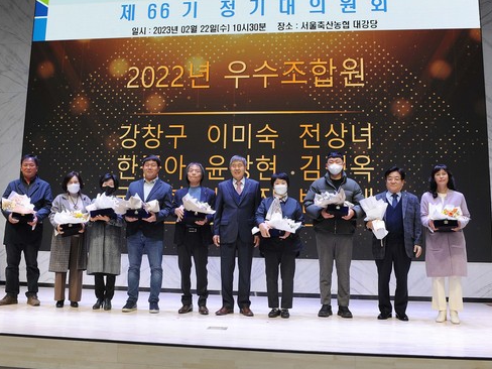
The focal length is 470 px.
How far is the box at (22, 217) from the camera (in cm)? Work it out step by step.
Endpoints: (11, 216), (34, 217)
Real size ≈ 25.1 cm
Apparent size = sqrt((34 - 11)^2 + (217 - 216)^2) = 23 px
Distance from the camera = focal length * real size / apparent size = 470 * 25.1 / 23 = 512.9 cm
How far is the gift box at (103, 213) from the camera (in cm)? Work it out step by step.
Endpoints: (89, 213), (117, 214)
Real size ≈ 30.5 cm
Apparent size = sqrt((117 - 89)^2 + (214 - 213)^2) = 28 px
Distance from the camera = focal length * real size / apparent size = 470 * 30.5 / 28 = 512.0 cm
